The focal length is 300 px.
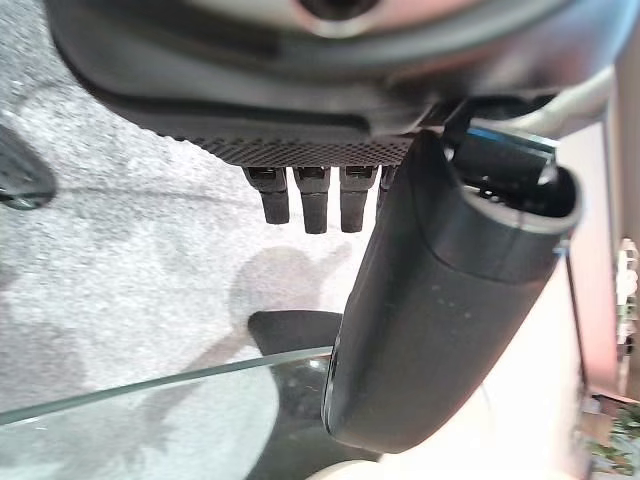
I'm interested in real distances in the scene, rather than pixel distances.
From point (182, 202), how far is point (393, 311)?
1.675 feet

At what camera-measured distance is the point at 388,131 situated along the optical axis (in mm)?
65

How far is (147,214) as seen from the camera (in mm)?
464

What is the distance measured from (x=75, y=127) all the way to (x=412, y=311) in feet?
1.745

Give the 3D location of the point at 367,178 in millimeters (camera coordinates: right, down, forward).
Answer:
(16, -36, 145)

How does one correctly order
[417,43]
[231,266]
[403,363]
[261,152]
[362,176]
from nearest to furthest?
[417,43] → [403,363] → [261,152] → [362,176] → [231,266]

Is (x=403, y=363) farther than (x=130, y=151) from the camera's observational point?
No

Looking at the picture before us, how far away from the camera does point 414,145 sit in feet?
0.210

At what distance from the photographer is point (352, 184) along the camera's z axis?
0.153 metres

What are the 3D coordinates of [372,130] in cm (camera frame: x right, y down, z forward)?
(0.8, -2.6, 6.4)

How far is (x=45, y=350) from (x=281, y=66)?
54.0 centimetres

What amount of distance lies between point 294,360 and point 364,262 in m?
0.176

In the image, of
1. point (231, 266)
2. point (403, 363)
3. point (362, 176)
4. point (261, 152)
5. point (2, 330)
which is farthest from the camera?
point (231, 266)

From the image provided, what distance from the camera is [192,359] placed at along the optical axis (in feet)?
1.706

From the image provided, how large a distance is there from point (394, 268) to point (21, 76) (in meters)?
0.548

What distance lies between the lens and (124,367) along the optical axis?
45.8 cm

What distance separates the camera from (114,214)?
1.441ft

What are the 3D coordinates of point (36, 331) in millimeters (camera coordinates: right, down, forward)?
(-390, 102, 394)

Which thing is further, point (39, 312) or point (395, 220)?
point (39, 312)

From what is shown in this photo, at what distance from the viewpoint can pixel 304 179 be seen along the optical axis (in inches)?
6.17

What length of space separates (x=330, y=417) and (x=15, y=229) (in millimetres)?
496

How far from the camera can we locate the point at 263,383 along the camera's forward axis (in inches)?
8.30

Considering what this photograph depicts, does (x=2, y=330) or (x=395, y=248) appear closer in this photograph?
(x=395, y=248)
